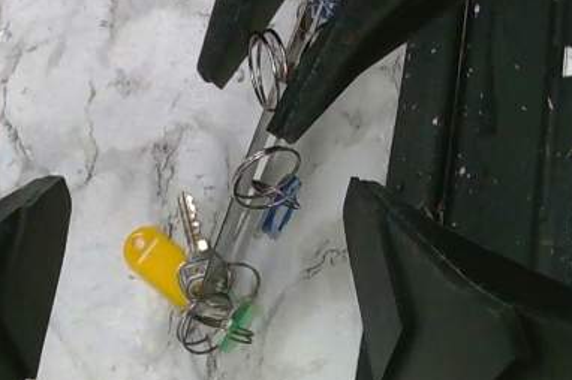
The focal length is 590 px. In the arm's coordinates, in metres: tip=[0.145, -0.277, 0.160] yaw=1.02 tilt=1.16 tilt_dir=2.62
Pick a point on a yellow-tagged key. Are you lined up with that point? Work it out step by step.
Yellow-tagged key: at (153, 255)
Spot straight below the gripper: (242, 242)
Error right in the picture ≈ -0.043 m
Error up in the picture ≈ -0.006 m
Picture right, in the arm's axes = (cos(yaw), sin(yaw)) = (cos(1.02), sin(1.02)) = (0.523, 0.852)
Picture up, in the arm's axes = (-sin(yaw), cos(yaw)) = (-0.852, 0.523)
Move = error right × picture right + error up × picture up = -0.043 × (0.523, 0.852) + (-0.006) × (-0.852, 0.523) = (-0.017, -0.040) m
New position = tip + move = (0.145, -0.277) + (-0.017, -0.040) = (0.128, -0.317) m
Distance to move = √((-0.017)² + (-0.040)²) = 0.043 m
Lined up (within 0.02 m)? 0.043 ≥ 0.02, so no
